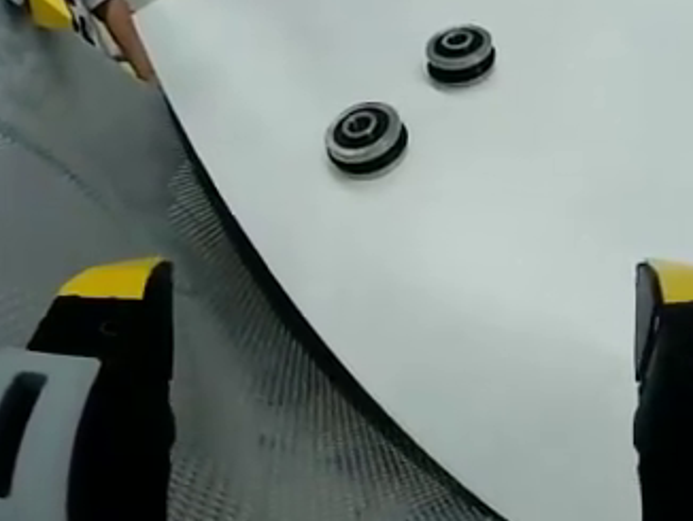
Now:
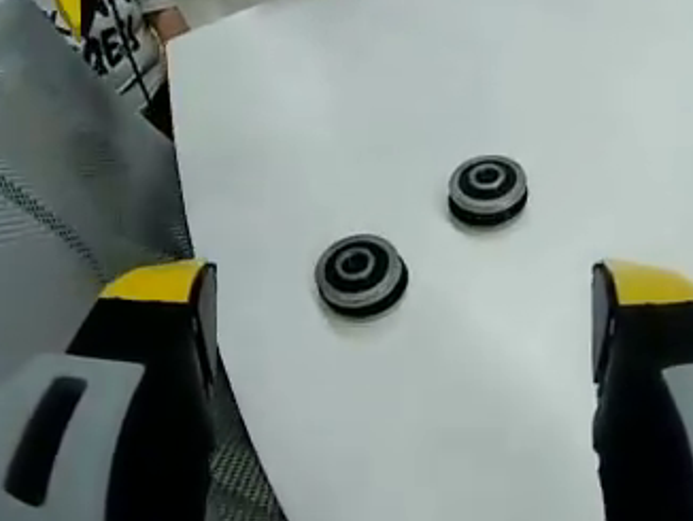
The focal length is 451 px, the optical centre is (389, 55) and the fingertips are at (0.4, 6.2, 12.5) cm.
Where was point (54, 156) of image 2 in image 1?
[54, 116]
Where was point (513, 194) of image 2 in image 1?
[481, 51]
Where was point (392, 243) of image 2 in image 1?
[389, 105]
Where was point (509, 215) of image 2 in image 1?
[480, 71]
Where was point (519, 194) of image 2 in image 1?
[487, 51]
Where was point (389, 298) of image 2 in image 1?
[392, 151]
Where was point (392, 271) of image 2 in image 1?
[392, 126]
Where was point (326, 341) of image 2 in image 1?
[342, 201]
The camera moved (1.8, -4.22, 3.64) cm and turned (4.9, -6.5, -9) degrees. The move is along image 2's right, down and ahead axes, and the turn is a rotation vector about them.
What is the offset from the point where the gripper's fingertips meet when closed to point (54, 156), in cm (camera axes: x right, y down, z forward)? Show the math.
In image 1: (54, 116)
Lens distortion: too large to triangulate
Depth by eye: about 21.9 cm
Right of the camera: about -21.0 cm
Down from the camera: about 6.3 cm
Offset = (right, down, depth) - fingertips = (-21.0, 6.3, 21.9) - (0.4, 6.2, 12.5) = (-21.4, 0.1, 9.4) cm
Would closing now pinch that exact spot? no
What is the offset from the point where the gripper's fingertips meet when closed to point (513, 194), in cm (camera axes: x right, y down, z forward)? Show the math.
In image 1: (481, 51)
Lens distortion: too large to triangulate
Depth by eye: about 21.8 cm
Right of the camera: about 6.4 cm
Down from the camera: about 7.1 cm
Offset = (right, down, depth) - fingertips = (6.4, 7.1, 21.8) - (0.4, 6.2, 12.5) = (6.0, 0.9, 9.3) cm
Would closing now pinch that exact spot? no
